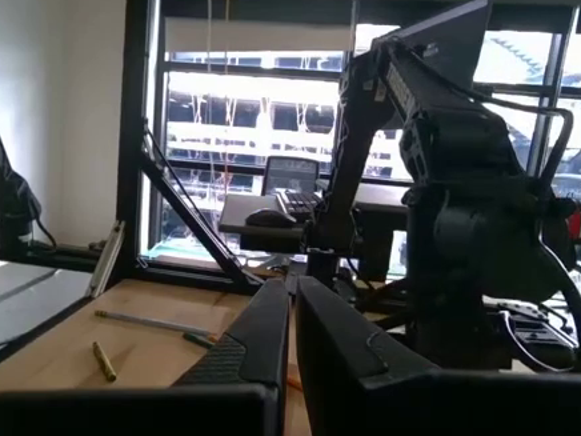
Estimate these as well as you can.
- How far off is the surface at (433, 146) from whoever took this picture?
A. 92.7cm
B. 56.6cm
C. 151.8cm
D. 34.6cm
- D
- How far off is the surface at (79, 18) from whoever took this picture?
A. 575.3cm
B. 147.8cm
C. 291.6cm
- C
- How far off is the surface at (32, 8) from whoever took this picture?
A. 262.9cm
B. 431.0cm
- A
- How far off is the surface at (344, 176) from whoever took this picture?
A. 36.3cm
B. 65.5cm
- B
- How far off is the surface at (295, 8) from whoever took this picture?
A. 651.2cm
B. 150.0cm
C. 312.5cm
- C
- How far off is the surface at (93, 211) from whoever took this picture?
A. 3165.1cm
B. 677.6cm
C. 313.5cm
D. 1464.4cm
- C
